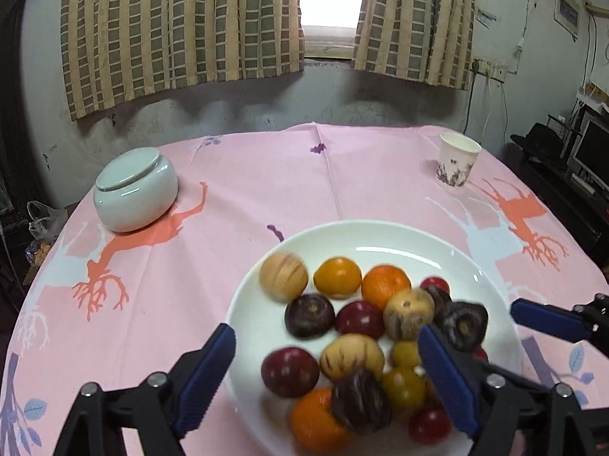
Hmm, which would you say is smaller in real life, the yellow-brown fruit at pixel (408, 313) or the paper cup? the yellow-brown fruit
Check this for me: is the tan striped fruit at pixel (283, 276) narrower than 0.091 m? yes
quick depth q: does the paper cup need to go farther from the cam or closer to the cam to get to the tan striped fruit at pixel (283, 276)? closer
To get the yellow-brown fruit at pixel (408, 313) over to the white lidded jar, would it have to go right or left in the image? left
